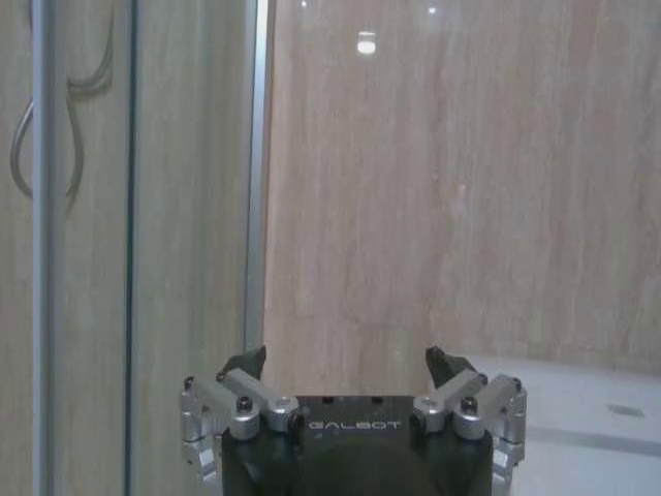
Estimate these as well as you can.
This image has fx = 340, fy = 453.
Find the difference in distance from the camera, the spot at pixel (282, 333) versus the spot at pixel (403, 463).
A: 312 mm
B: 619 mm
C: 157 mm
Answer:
B
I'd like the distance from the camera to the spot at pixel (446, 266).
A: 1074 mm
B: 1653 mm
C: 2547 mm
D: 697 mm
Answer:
D
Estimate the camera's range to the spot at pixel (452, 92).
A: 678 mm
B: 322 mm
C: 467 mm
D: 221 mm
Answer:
A
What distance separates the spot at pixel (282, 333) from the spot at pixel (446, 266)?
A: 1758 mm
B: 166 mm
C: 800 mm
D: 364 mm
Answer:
D
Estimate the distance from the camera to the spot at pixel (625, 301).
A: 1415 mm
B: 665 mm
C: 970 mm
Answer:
B
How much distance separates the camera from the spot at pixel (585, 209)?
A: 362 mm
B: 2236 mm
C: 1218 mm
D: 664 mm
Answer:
D
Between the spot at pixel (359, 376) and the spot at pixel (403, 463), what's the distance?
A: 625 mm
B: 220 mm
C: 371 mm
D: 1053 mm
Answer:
A
